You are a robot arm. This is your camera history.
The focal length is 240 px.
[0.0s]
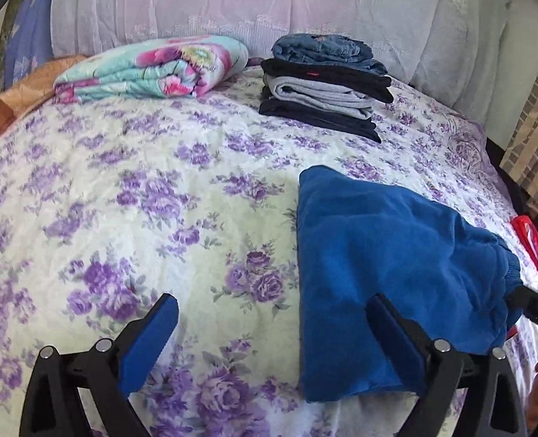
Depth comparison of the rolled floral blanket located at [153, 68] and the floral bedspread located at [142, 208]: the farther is the rolled floral blanket.
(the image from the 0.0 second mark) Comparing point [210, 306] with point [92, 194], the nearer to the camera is point [210, 306].
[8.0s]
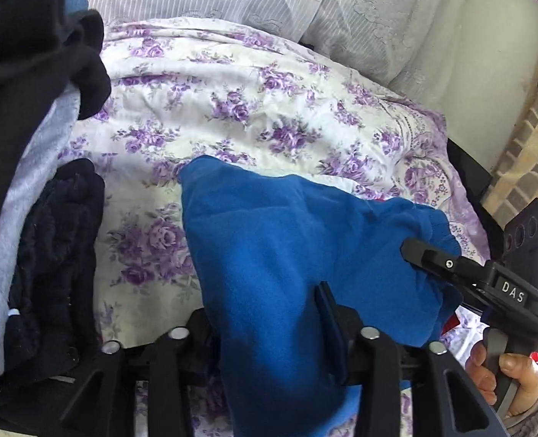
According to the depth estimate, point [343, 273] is 131 mm from the camera.
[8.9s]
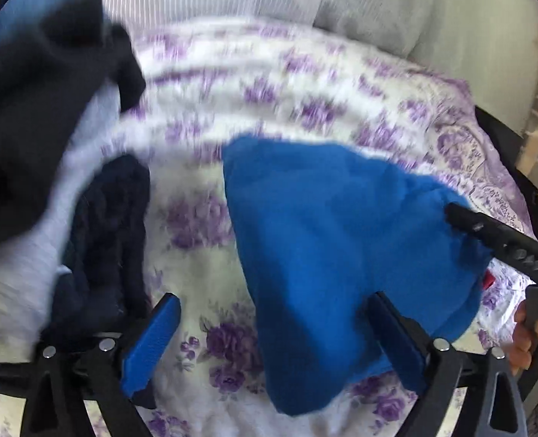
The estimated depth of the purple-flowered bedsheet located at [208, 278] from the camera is 136 mm.
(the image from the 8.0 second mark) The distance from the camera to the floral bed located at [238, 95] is 227 mm.
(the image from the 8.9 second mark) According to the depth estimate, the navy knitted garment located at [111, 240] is 117 mm from the camera.
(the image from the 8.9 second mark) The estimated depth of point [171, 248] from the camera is 149 mm.
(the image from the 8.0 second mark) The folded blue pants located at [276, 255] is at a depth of 103 mm.
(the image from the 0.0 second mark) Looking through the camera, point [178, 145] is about 251 mm away.
